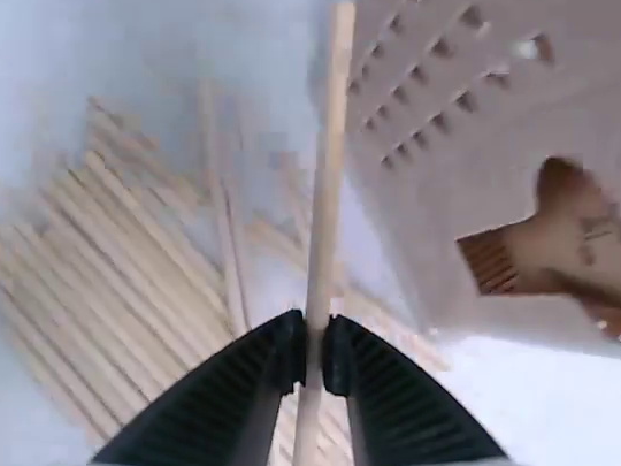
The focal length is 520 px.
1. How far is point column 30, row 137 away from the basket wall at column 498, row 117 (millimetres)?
165 mm
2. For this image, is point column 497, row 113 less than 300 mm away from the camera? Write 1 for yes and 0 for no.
1
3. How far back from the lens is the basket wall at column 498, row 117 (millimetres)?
132 mm
